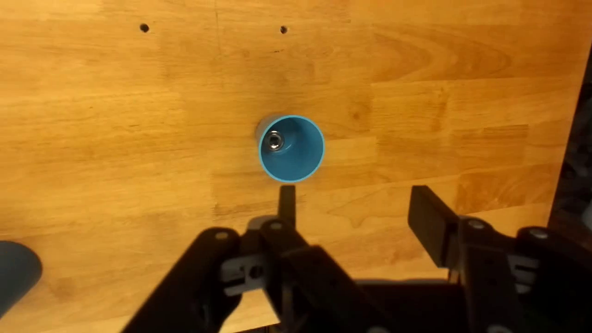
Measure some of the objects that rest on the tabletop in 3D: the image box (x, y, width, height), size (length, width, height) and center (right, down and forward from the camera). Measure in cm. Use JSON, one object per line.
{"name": "blue cup", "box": [255, 115, 70, 68], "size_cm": [7.4, 6.7, 9.0], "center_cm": [-1.5, -3.0, 41.1]}

